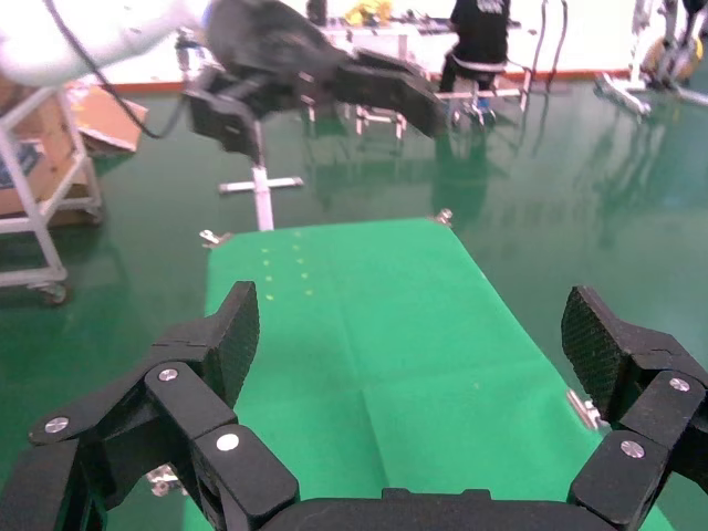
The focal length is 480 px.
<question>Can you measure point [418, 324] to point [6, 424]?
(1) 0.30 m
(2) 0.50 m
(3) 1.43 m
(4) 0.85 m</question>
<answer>3</answer>
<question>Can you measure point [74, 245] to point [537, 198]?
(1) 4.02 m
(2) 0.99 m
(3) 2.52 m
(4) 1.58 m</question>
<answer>3</answer>
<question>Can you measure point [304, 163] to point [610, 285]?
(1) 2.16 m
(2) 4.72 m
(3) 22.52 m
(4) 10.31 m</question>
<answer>1</answer>
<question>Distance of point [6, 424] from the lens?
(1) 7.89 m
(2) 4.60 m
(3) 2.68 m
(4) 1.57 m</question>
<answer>4</answer>
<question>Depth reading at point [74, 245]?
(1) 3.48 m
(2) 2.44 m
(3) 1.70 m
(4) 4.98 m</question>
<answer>2</answer>
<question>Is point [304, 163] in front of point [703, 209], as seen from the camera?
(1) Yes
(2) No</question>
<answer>2</answer>
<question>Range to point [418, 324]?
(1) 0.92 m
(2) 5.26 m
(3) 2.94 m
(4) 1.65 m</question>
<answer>1</answer>
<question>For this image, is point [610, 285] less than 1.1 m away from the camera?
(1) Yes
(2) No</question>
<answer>2</answer>
